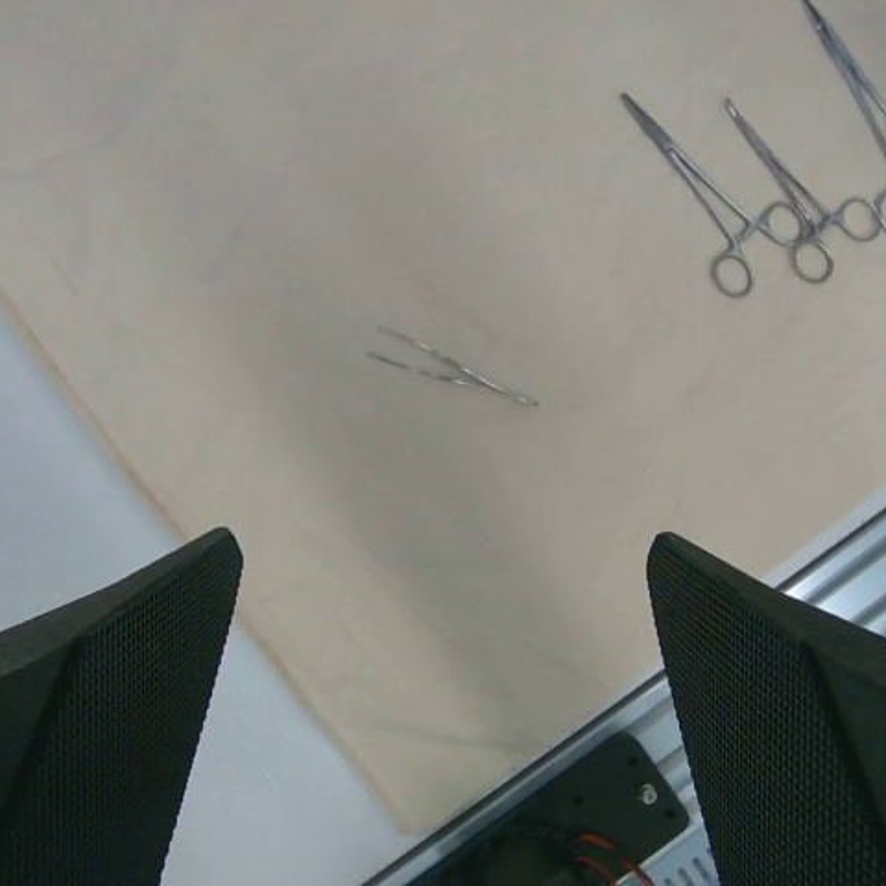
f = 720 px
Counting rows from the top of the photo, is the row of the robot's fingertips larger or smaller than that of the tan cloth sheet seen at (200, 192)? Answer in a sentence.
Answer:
The row number is larger for the robot's fingertips.
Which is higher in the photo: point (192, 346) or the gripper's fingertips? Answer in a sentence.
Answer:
Point (192, 346) is higher in the photo.
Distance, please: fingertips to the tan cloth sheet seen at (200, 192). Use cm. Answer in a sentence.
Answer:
I'd put it at 34.0 centimetres.
